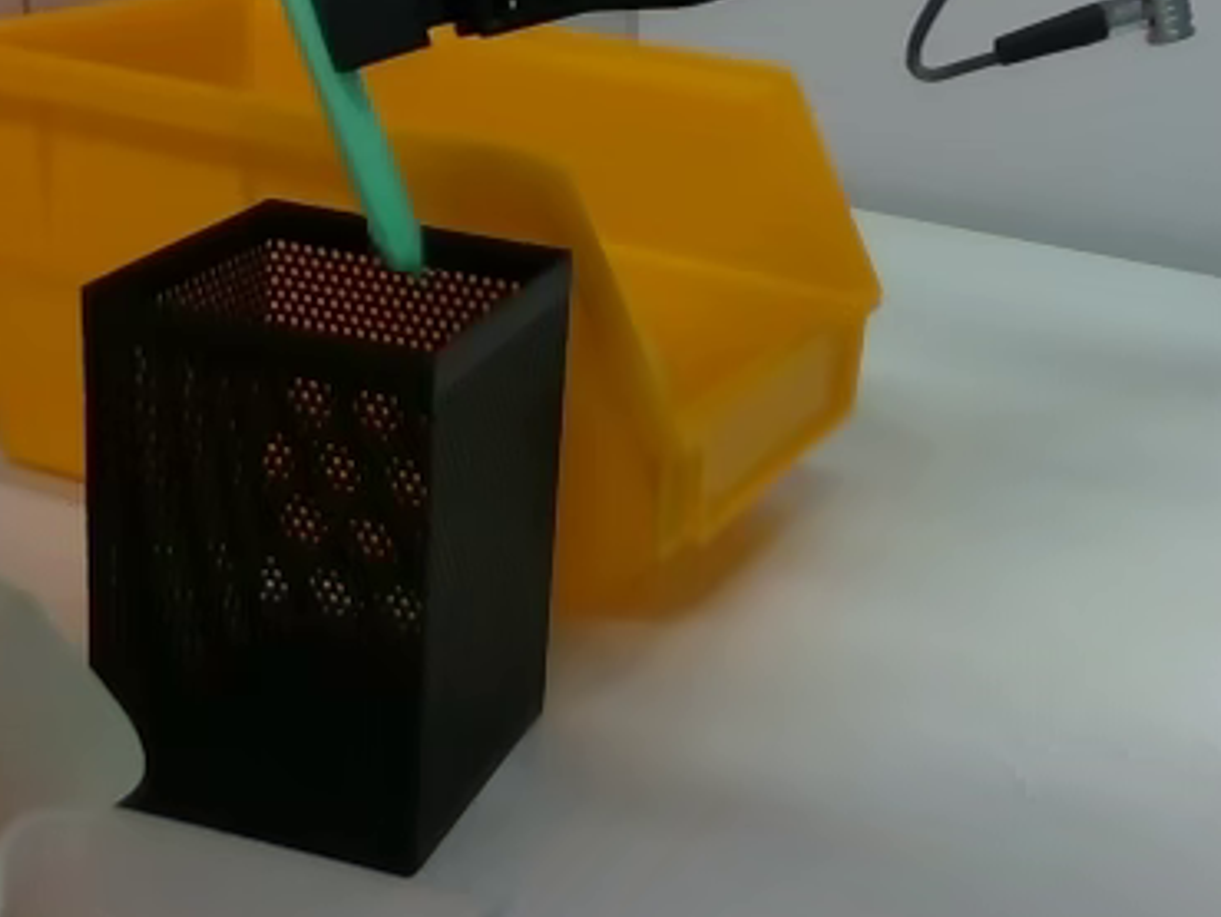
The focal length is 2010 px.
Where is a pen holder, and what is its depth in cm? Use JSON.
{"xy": [322, 448], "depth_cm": 36.9}
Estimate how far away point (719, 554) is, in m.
0.546
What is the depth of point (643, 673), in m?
0.479
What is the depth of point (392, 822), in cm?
39.0
